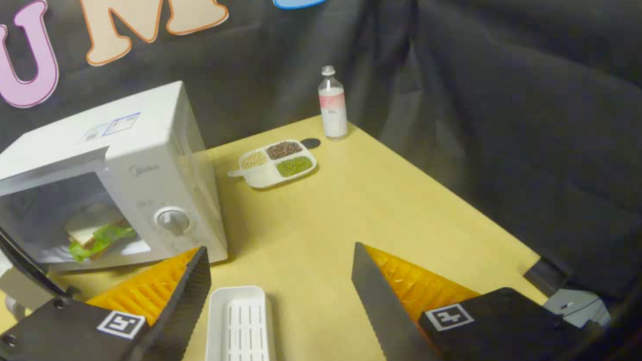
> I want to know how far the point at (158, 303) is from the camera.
Around 3.3 inches
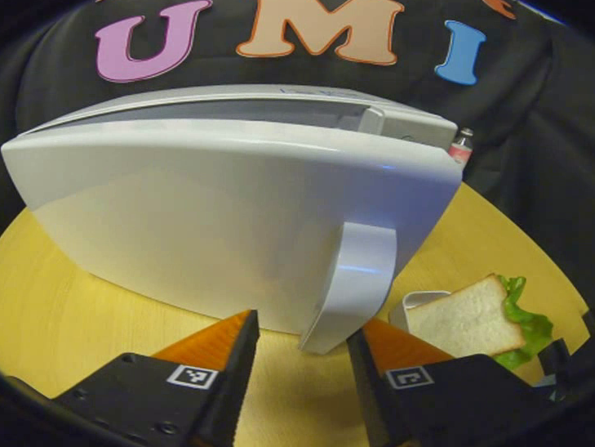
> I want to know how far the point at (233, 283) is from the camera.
Around 7.1 inches
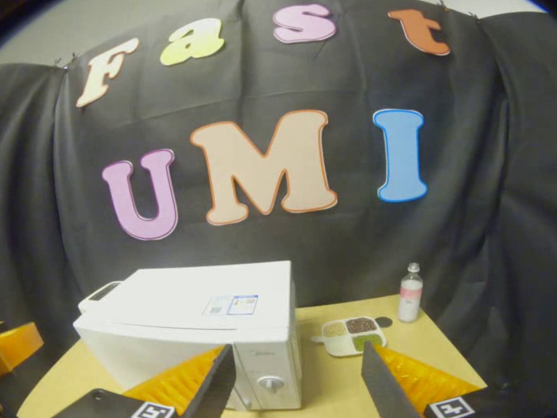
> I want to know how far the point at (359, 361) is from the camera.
Around 17.7 inches
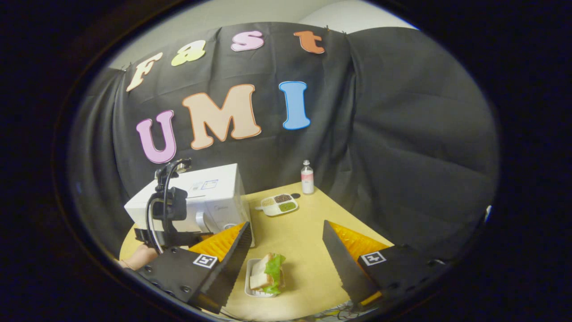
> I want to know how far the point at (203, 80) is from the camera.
Around 19.5 inches
